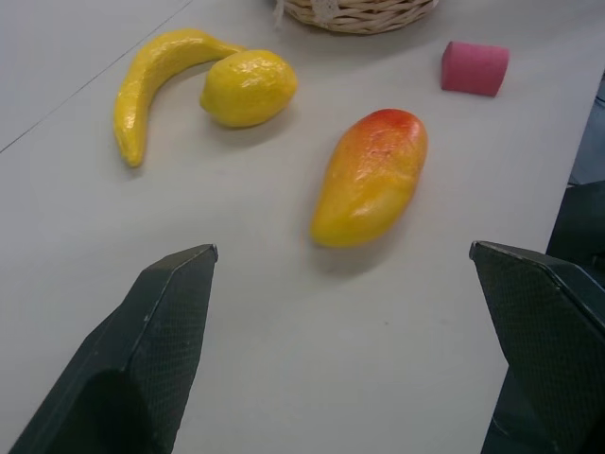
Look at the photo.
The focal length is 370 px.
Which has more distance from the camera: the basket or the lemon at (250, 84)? the basket
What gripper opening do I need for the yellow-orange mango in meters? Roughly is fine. about 0.05 meters
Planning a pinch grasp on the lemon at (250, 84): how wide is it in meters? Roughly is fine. about 0.07 meters
